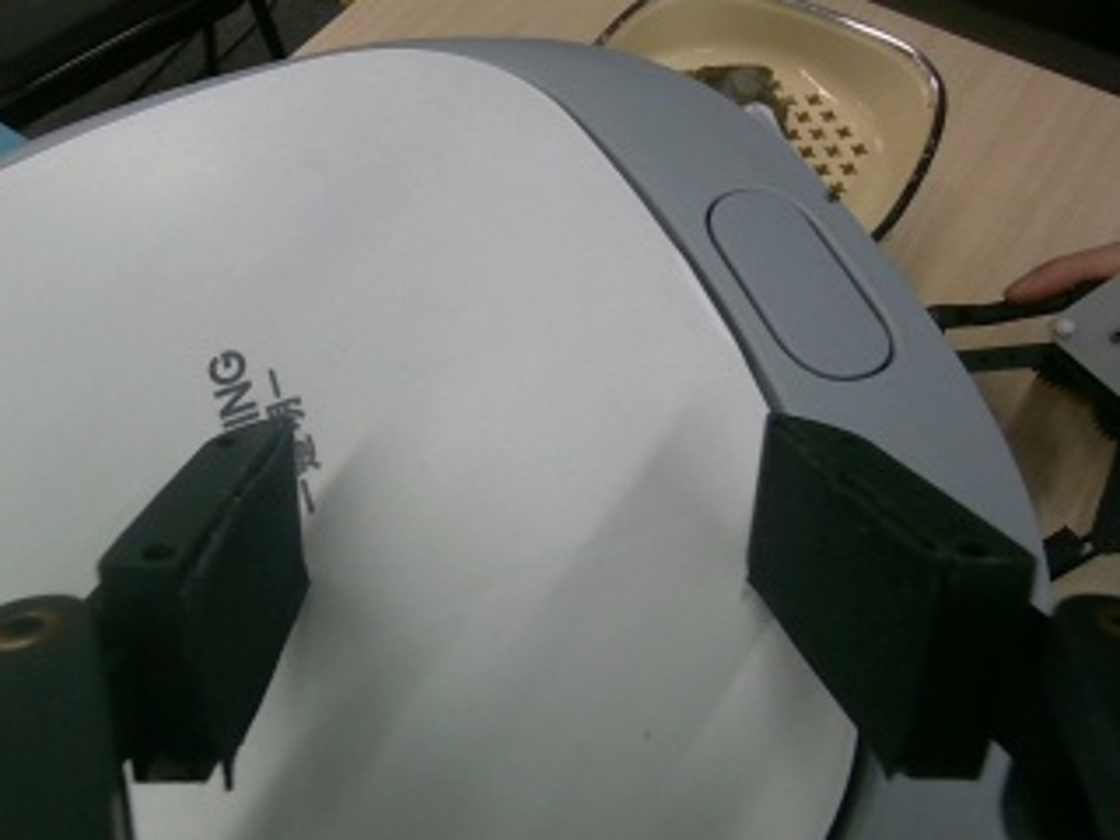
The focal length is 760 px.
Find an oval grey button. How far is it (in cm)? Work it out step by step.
Pixel: (799, 278)
Edge pixels: (732, 197), (862, 375)
Apparent size = √((862 - 732)² + (375 - 197)²) = 220 px
Actual size ≈ 3.9 cm
Depth = focal length · actual size / apparent size = 760 · 3.9 / 220 = 13.5 cm
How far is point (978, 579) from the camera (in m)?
0.06
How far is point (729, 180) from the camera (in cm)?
13.9
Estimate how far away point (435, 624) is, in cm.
8.8
